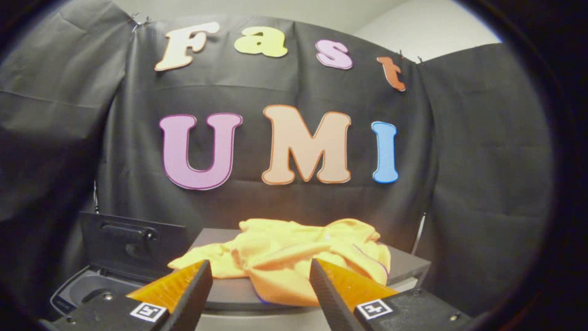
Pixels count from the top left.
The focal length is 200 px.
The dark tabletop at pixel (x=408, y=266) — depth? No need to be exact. 24 centimetres.
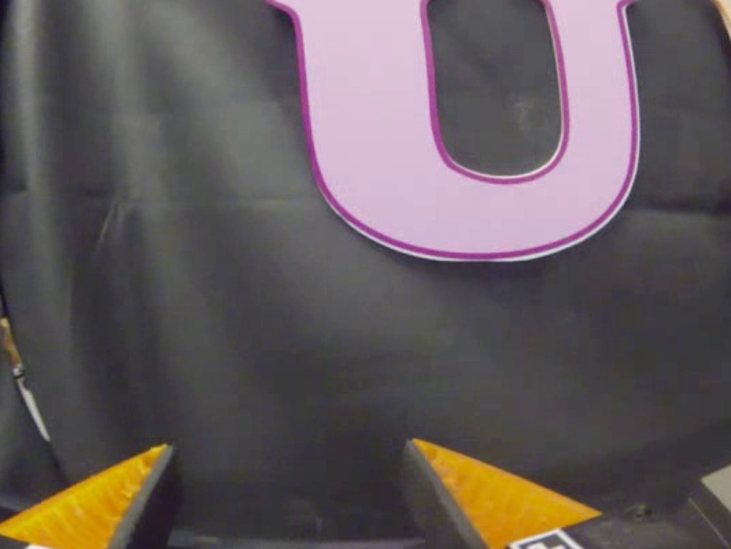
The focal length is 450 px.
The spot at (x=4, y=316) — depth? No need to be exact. 28 centimetres.
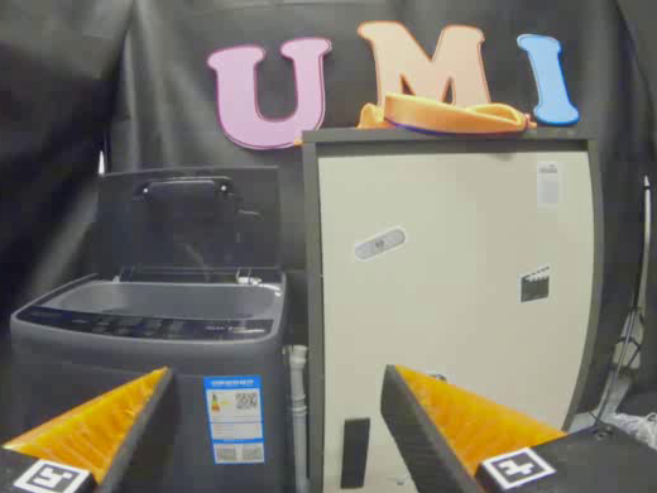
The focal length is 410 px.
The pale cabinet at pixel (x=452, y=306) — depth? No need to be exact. 44 centimetres.
